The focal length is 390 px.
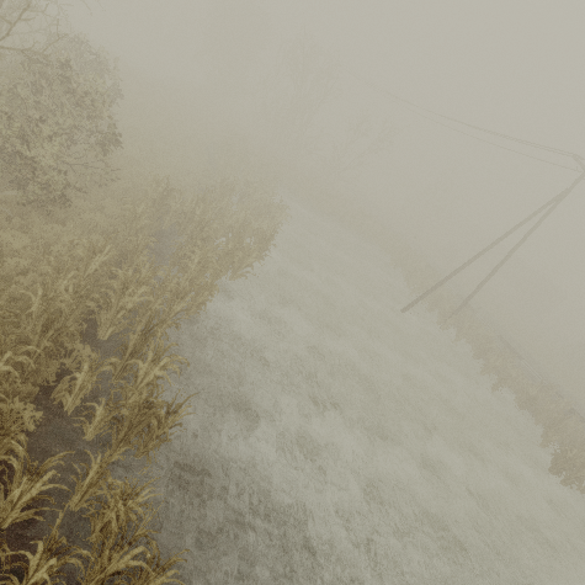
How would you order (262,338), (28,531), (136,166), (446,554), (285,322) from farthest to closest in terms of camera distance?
(136,166), (285,322), (262,338), (446,554), (28,531)

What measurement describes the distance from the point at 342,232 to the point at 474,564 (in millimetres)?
23726

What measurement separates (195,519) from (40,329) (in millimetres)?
4290

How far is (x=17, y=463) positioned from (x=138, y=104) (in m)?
23.8

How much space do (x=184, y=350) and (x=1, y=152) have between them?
6698 mm

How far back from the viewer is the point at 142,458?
764 centimetres

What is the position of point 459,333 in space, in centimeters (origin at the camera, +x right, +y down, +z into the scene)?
(1083, 256, 2523)

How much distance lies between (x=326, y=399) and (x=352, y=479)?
261 centimetres

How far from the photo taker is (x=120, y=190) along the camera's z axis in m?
14.6

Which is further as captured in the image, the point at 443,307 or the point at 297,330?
the point at 443,307

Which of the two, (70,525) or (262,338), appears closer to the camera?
(70,525)

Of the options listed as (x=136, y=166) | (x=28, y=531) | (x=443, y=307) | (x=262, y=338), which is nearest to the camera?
(x=28, y=531)

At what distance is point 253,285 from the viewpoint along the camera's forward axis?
1563 cm

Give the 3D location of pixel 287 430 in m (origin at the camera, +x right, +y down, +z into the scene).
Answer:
(-0.11, 3.57, 10.53)

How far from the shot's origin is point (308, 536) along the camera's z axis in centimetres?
849

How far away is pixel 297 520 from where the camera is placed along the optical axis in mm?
8625

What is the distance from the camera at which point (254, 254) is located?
46.3ft

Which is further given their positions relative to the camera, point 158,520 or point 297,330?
point 297,330

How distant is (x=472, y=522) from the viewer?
39.9ft

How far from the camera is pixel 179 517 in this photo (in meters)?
7.23
